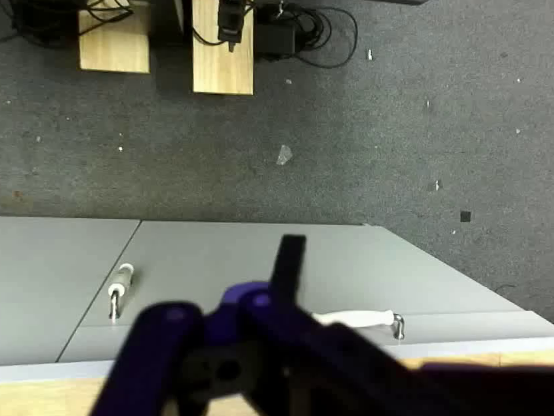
1. What is the Euclidean distance between point (x=141, y=118) and point (x=308, y=179), in centimeters? Leave out the unit.
43
2. Tell me the distance from the viewpoint to point (x=345, y=107). I need it in centimeters. Leave out the unit.
129
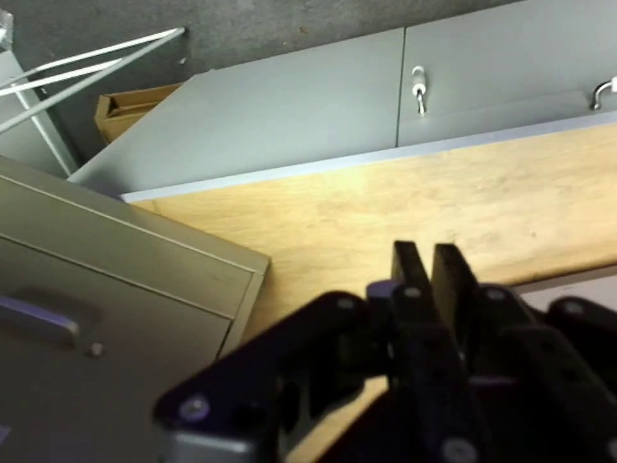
3. What is the Euclidean distance between point (x=545, y=336) and point (x=409, y=268), in centimeters? Leave out the unit.
5
4. Tell me the distance from the viewpoint to point (x=371, y=25). I need it in centimeters. Leave out the unit.
130
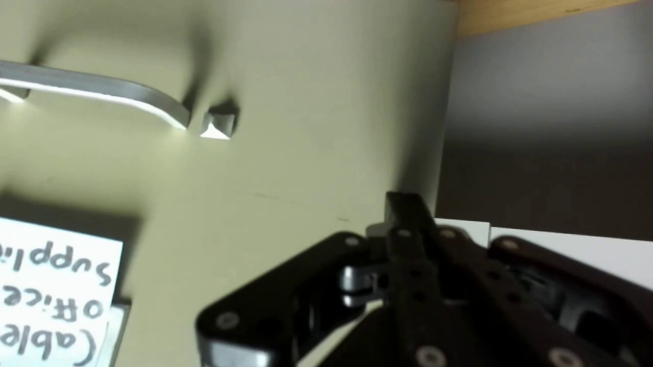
5. What is the Euclidean distance between point (x=131, y=43) and point (x=381, y=244), in centimeters? Leave out the unit.
22
6. Tell me the distance from the viewpoint to point (x=6, y=68). I need it in centimeters. Leave out the unit.
20
